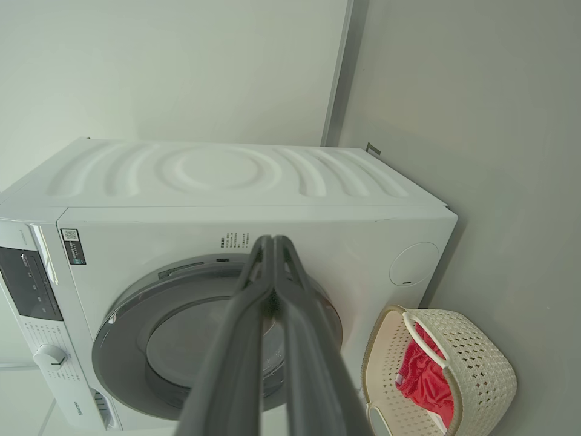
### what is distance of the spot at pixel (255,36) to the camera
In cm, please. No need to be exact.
62

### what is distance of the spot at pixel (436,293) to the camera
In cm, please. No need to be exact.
47

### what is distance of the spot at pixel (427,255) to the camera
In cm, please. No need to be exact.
42

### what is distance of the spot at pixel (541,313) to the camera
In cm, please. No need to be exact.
33

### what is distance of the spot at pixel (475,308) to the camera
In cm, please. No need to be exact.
40

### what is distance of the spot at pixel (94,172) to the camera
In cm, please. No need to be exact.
36

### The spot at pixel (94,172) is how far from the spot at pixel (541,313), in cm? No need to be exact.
54

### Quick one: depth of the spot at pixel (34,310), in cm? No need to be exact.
31

